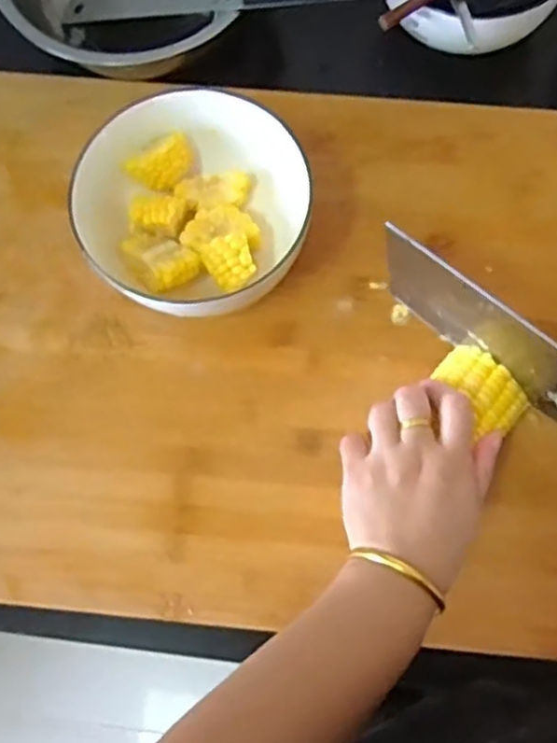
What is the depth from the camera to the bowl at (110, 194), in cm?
49.6
